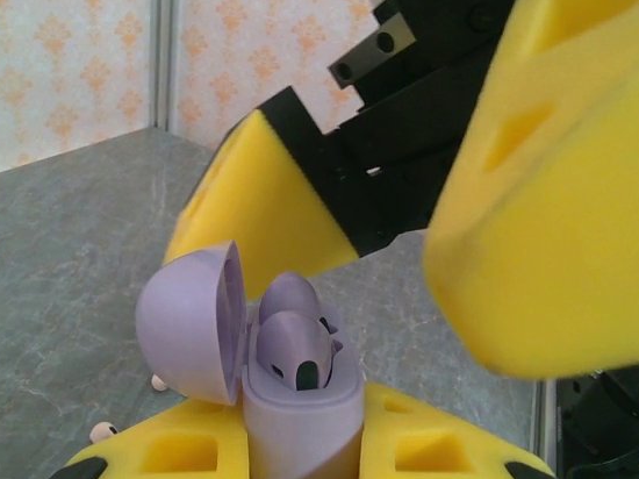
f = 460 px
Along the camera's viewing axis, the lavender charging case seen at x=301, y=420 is 66 mm out.
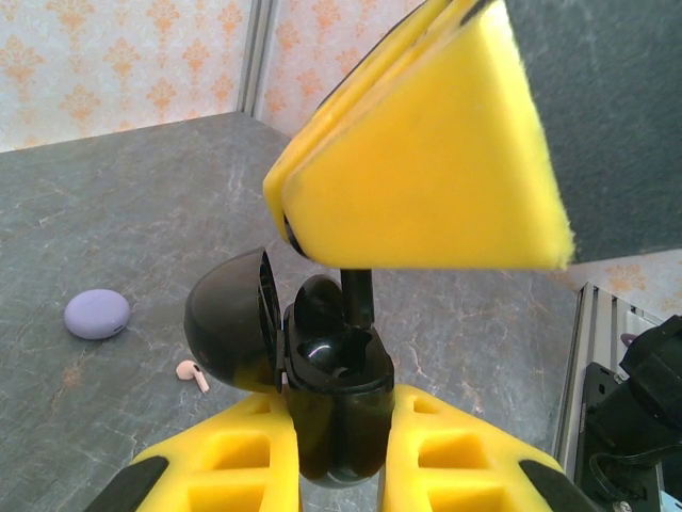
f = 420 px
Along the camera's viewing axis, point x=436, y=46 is 54 mm out.
